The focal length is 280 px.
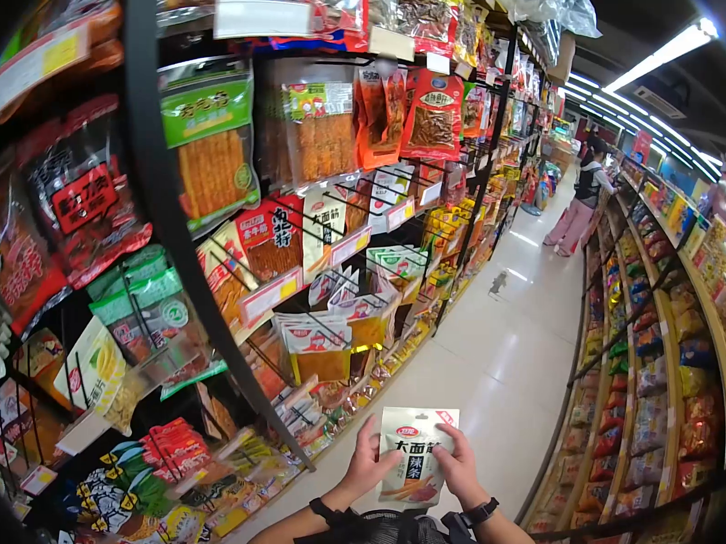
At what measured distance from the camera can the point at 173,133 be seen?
276mm

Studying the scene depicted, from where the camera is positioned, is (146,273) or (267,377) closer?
(146,273)

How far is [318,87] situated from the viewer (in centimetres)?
40.3

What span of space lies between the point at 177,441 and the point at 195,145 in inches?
24.13

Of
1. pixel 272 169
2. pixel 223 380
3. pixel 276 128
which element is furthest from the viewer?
pixel 223 380

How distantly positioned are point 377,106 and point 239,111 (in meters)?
0.303

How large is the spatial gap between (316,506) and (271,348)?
17.54 inches

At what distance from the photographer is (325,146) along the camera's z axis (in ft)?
1.534

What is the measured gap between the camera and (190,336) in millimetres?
460

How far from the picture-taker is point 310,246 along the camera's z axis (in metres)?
0.693

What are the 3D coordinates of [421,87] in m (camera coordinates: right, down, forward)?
(0.139, -0.443, 0.551)

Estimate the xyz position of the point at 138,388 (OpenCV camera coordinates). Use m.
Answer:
(-0.455, 0.235, 0.391)

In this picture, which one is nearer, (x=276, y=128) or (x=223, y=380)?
(x=276, y=128)

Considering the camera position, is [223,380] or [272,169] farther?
[223,380]

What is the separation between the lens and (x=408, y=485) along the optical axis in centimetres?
42.3

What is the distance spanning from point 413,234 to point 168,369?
1395 mm

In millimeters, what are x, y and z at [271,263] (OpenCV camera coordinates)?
(-223, -21, 658)

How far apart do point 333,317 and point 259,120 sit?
0.558 m

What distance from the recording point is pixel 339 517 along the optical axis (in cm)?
35.0

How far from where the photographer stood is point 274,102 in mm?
408

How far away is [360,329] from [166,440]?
27.07 inches

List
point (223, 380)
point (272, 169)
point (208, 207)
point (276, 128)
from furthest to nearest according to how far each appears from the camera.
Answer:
point (223, 380) > point (272, 169) > point (276, 128) > point (208, 207)

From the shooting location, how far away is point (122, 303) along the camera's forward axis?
0.356m
